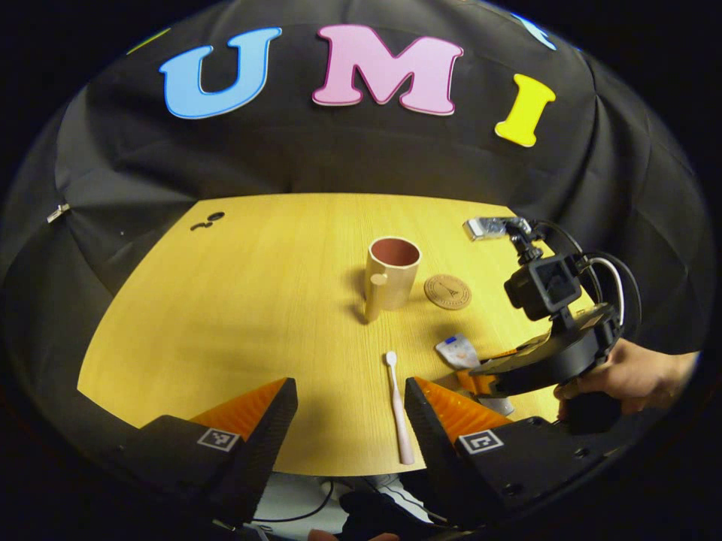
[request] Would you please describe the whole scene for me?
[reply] A light wooden table stands in front of a dark cloth backdrop decorated with large colourful letters. On it are a cup with a handle, a toothbrush, a round coaster and a tube, which is near a second gripper held by a person on the right. The black and orange fingers of the camera's own gripper are visible at the bottom.
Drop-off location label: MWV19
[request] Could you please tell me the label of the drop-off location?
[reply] MWV19
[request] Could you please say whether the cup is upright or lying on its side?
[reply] It is upright.
[request] Pick the farther one: the toothbrush at <397, 409> or point <347, 373>.
[reply] point <347, 373>
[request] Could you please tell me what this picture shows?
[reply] A wide-angle view from a gripper shows a wooden table with a cup, a toothbrush, a tube and a round coaster, while a person's hand holds another gripper at the right.
[request] Looking at this photo, would you say the toothpaste at <456, 351> is nearer to the camera than the desktop at <235, 300>?
[reply] yep
